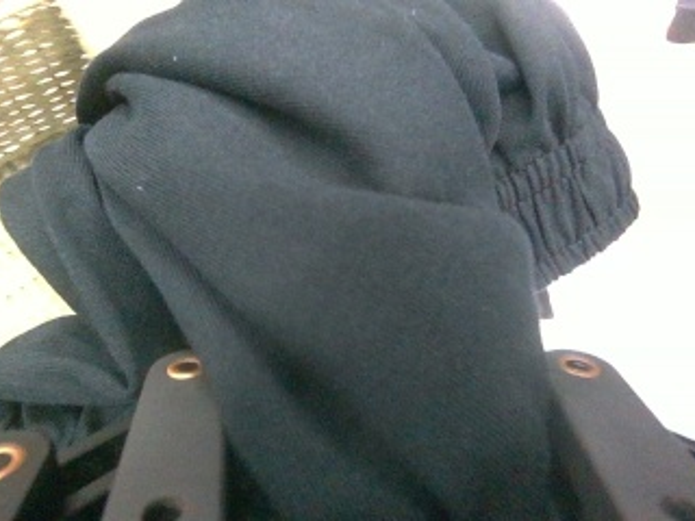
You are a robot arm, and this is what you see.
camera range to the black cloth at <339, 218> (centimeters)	6.9
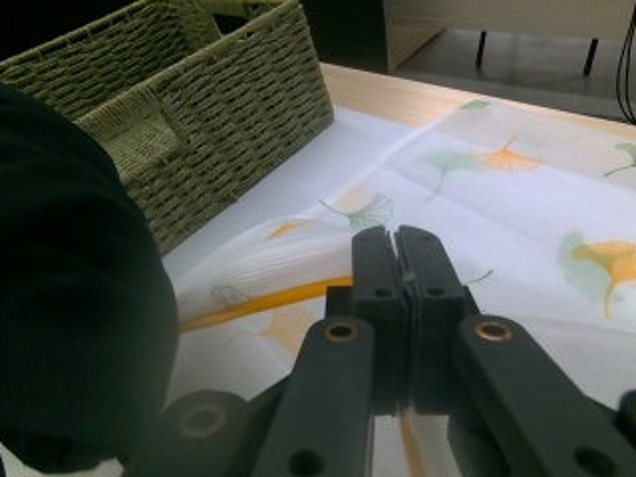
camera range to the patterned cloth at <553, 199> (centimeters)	28.8
